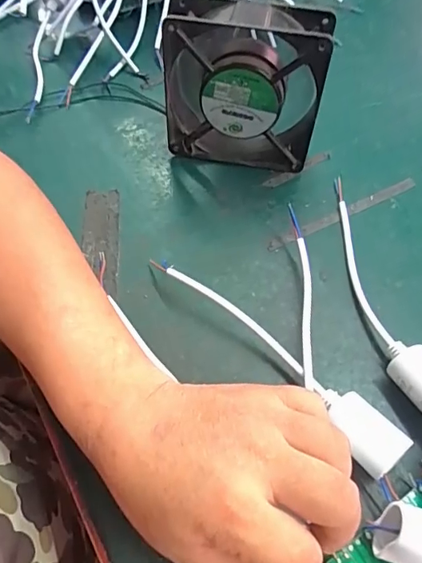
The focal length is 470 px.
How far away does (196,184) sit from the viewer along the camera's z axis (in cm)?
41.0

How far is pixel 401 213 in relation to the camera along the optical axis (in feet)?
1.275

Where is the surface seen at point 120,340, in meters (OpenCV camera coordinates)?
(-0.050, 0.032, 0.257)

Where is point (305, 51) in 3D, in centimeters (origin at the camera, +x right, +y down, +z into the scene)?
(6.5, -15.8, 32.7)

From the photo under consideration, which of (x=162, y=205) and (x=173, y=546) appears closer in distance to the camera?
(x=173, y=546)

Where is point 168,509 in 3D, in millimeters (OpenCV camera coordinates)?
(-19, 99, 202)

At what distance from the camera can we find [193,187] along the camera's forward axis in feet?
1.339

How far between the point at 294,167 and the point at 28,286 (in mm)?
250

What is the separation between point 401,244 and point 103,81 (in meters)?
0.330

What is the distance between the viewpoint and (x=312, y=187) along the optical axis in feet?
1.325

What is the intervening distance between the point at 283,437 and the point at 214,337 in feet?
0.406

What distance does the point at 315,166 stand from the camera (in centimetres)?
41.6

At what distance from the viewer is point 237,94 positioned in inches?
14.27

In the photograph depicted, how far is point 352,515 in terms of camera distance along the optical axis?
20.1 centimetres

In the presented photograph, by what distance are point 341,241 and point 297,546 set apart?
0.237m

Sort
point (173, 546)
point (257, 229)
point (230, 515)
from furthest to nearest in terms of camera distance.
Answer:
point (257, 229) → point (173, 546) → point (230, 515)

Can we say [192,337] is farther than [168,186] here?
No

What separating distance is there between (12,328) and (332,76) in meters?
0.400

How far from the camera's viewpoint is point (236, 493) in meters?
0.194

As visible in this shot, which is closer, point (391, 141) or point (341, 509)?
point (341, 509)

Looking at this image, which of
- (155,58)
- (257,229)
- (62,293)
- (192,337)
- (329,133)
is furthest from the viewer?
(155,58)

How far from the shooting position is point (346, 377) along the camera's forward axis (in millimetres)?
311

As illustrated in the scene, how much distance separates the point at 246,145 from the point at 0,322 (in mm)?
249
